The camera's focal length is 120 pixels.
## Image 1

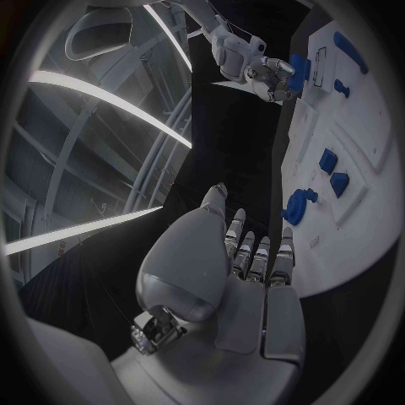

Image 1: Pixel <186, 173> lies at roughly 6 feet from the camera.
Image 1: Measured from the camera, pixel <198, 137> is 6 feet away.
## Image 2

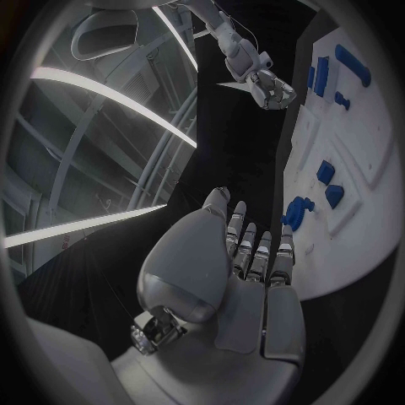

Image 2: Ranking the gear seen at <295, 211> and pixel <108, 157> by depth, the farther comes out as pixel <108, 157>.
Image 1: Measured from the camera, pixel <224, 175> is 5 feet away.
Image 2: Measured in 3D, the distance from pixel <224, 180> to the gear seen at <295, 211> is 4 feet.
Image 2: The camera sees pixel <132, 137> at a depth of 7 feet.
